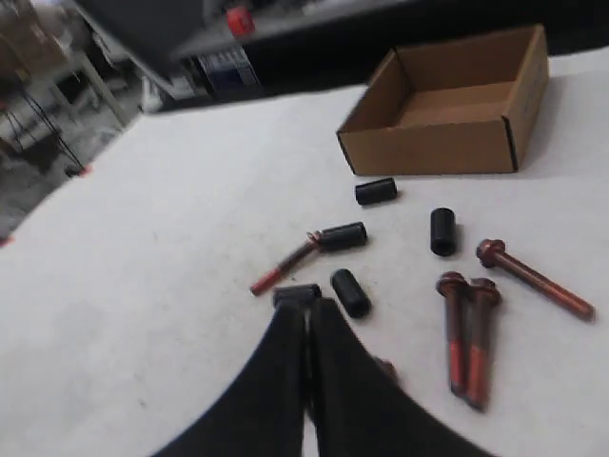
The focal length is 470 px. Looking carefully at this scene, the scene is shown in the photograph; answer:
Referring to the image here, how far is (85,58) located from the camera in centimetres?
204.5

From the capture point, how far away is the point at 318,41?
28.04 inches

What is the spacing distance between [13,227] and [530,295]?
2143 millimetres

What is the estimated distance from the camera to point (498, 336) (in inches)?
10.55

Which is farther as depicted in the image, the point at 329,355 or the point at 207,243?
the point at 207,243

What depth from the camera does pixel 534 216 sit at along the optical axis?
1.071ft

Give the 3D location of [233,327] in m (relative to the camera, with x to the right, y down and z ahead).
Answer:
(-0.058, 0.091, 0.358)

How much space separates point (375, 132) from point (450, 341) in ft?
0.629

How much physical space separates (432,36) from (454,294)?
17.66 inches

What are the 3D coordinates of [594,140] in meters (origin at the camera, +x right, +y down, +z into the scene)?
(0.219, -0.052, 0.362)

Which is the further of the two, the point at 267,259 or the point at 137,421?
the point at 267,259

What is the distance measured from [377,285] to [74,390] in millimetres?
253

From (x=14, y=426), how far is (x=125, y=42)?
1.144 m

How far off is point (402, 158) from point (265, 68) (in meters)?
0.464

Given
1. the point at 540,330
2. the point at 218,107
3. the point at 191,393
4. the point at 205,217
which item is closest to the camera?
the point at 540,330

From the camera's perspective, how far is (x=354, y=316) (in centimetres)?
31.2

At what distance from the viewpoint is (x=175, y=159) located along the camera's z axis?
65.0cm

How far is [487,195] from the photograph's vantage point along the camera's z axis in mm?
360

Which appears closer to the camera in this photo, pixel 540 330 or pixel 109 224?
pixel 540 330

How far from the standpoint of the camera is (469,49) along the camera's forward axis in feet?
1.555

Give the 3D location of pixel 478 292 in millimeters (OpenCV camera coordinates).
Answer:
(101, 50, 280)

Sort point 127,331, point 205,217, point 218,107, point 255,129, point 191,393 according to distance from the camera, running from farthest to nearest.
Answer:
point 218,107 → point 255,129 → point 205,217 → point 127,331 → point 191,393

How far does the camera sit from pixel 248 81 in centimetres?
83.3
